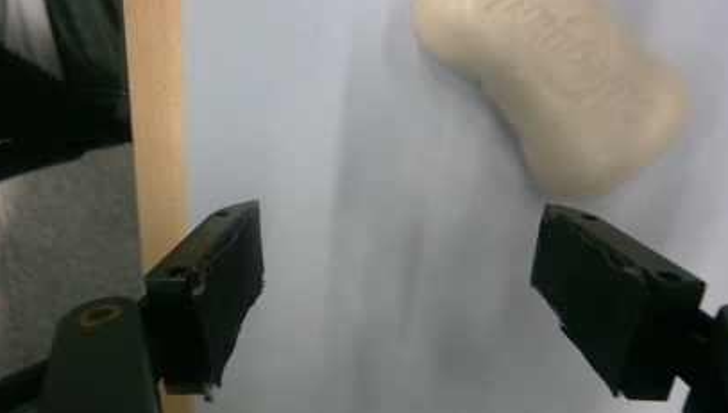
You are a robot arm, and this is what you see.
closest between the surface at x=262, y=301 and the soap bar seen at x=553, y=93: The soap bar seen at x=553, y=93
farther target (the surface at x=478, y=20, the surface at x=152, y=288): The surface at x=478, y=20
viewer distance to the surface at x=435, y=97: 14.4 centimetres
